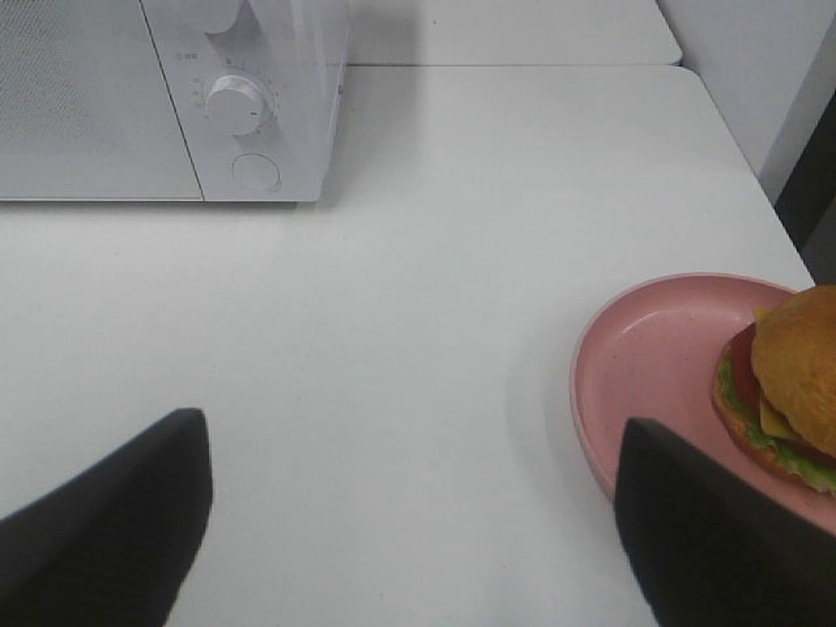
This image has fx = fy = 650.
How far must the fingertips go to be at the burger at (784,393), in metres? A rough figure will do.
The fingertips are 0.28 m from the burger at (784,393).
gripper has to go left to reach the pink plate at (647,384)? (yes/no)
No.
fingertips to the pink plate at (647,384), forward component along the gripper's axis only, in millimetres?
250 mm more.
